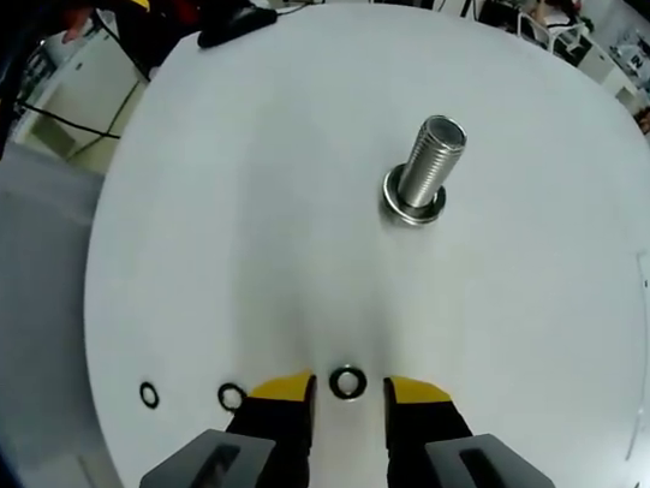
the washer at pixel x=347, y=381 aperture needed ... 1.9 centimetres.
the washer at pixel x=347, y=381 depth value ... 12.4 centimetres.
